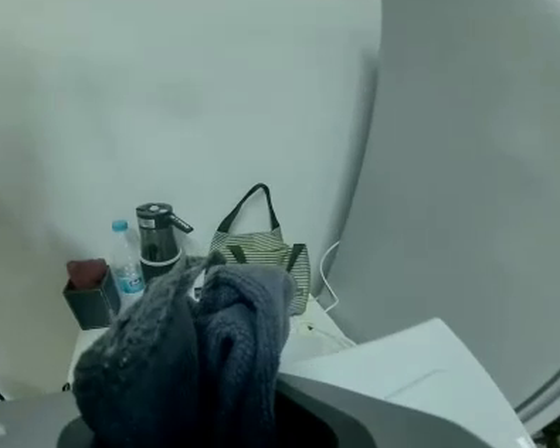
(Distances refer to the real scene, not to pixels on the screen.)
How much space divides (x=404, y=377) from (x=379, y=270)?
35.8cm

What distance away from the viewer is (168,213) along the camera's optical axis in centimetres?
35.4

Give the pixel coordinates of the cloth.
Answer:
[190,363]

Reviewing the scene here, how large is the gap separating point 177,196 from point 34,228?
0.337m

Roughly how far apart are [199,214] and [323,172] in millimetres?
321

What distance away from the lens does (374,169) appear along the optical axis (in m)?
0.459

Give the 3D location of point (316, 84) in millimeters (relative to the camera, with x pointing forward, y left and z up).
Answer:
(461, -91, 307)

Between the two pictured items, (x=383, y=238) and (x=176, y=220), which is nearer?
(x=176, y=220)

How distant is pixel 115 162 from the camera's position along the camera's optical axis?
1.099 ft

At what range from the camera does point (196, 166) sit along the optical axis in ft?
1.360

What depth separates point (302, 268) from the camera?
46.1cm

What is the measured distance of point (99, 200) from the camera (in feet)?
1.116

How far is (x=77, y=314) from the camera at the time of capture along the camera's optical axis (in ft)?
0.962

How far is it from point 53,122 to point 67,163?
8.5 cm

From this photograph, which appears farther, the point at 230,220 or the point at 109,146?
the point at 230,220

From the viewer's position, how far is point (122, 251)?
0.372 m

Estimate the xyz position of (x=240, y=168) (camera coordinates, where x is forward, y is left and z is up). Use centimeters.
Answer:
(45.8, 8.1, 12.1)

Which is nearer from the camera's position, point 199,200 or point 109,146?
point 109,146
